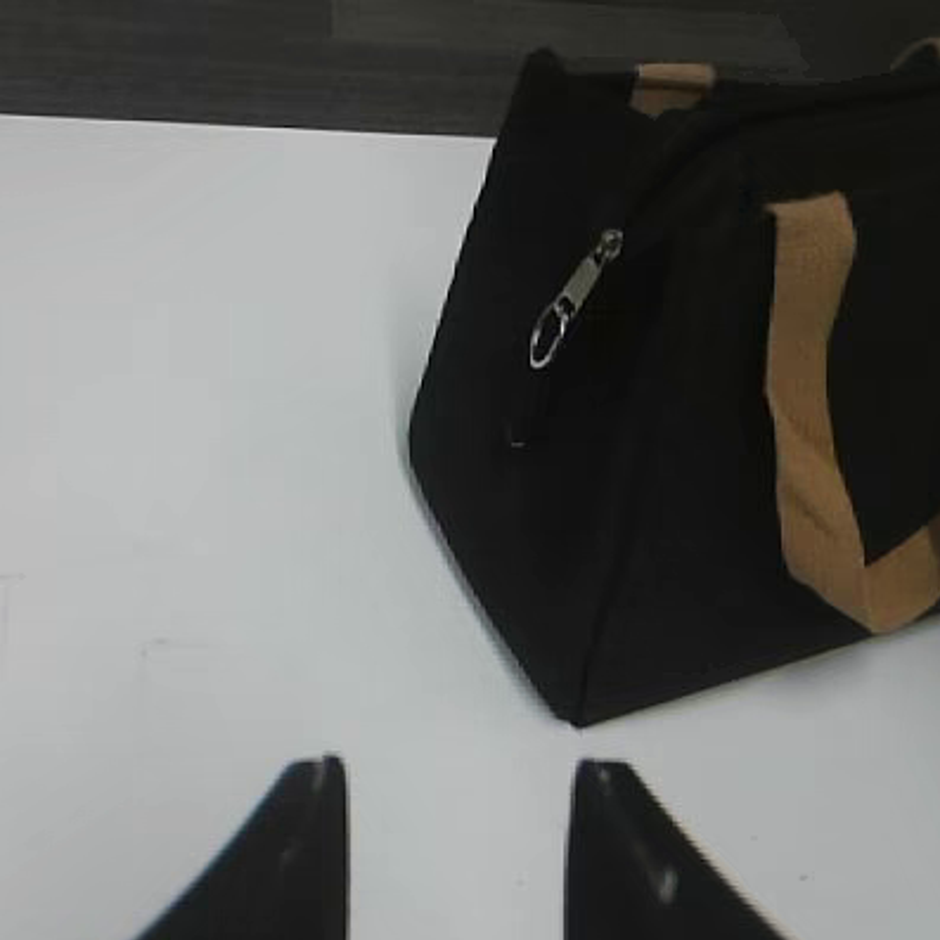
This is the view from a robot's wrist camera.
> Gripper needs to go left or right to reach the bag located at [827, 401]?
Right
